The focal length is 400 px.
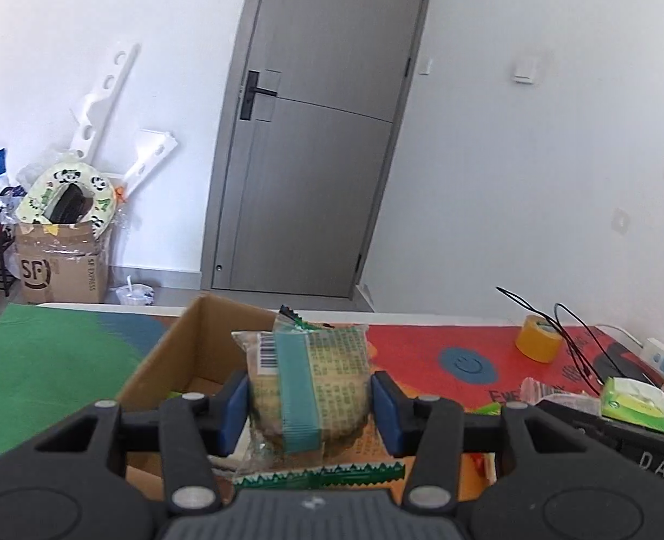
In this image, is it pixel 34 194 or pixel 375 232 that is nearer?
pixel 34 194

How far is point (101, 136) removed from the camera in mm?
1540

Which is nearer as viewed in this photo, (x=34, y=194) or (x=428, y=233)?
(x=34, y=194)

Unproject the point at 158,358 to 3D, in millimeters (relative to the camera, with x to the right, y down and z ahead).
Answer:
(-129, 66, 276)

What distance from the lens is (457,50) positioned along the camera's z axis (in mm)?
1514

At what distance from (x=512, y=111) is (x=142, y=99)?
4.976 feet

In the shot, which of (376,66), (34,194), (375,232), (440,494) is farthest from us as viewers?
(375,232)

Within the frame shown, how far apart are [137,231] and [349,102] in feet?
3.983

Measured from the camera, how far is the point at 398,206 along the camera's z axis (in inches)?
76.62

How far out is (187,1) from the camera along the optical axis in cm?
142.0

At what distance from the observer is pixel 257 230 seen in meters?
2.007

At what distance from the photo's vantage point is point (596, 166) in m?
0.906

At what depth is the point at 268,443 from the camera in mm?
124

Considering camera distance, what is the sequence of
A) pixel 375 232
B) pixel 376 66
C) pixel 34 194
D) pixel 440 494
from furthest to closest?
pixel 375 232 > pixel 376 66 > pixel 34 194 > pixel 440 494

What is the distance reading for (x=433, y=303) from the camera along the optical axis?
1611 millimetres

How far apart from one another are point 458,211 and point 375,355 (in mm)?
1111

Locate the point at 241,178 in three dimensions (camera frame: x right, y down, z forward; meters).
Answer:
(-0.429, -0.440, 1.864)

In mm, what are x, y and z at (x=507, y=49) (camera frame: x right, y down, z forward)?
(652, -810, 1220)

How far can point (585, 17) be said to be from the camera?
865 millimetres

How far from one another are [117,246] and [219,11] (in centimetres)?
122.5

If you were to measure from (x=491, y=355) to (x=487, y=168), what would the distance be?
0.947 metres

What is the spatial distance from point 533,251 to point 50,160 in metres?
1.770

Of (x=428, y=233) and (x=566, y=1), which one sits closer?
(x=566, y=1)
